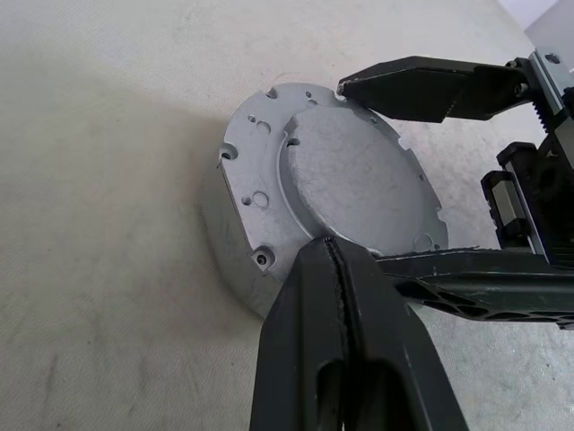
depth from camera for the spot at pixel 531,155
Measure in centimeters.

13.1

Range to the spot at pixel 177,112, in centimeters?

14.9

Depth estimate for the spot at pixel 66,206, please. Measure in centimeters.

11.3

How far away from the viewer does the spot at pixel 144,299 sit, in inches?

4.4

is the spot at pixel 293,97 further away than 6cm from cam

yep

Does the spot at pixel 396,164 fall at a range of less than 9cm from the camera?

nope

